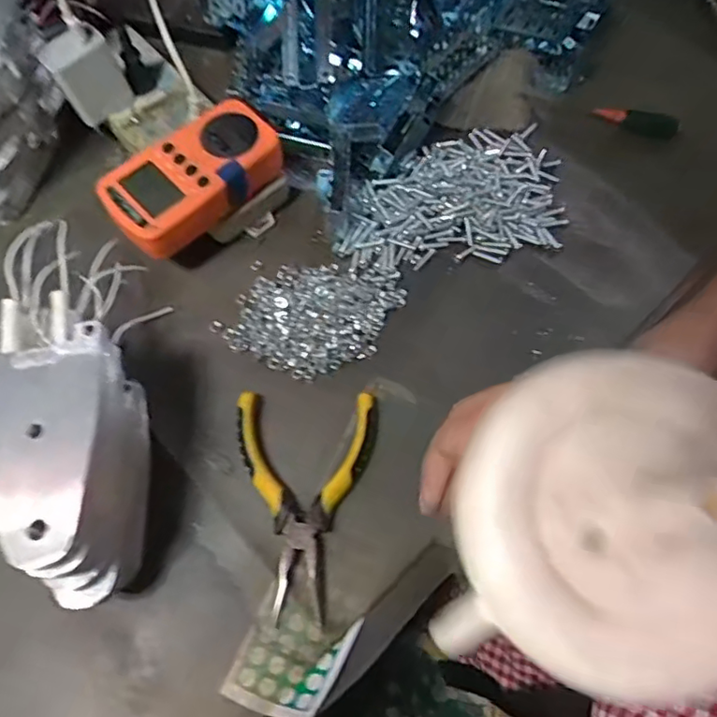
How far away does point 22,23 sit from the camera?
16.90 inches

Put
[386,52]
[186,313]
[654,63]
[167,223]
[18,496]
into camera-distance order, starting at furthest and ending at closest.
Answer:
[654,63]
[386,52]
[186,313]
[167,223]
[18,496]

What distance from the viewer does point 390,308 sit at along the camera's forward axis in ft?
1.453

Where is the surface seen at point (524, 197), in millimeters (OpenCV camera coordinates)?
(136, -132, 471)

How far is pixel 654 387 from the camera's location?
14.1cm

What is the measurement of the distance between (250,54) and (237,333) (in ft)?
0.842

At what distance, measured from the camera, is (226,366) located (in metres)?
0.423

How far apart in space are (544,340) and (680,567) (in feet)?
1.042

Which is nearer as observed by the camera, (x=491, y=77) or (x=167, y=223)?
(x=167, y=223)

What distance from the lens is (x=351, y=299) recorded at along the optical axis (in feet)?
1.433

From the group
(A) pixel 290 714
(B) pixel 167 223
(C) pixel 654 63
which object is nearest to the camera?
(A) pixel 290 714

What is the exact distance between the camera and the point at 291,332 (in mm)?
423

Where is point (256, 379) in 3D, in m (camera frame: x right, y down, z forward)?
(-0.074, 0.015, 0.419)

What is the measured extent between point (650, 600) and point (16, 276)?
14.32 inches

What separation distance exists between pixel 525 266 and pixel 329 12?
0.877ft

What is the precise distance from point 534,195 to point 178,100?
0.994 feet

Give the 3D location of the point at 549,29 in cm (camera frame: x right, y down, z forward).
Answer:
(16.2, -27.9, 48.8)

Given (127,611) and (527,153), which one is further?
(527,153)

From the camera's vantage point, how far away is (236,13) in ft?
1.682

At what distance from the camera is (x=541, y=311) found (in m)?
0.446

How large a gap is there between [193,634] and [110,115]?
1.314 ft

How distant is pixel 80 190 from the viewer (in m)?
0.479

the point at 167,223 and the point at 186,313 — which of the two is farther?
the point at 186,313
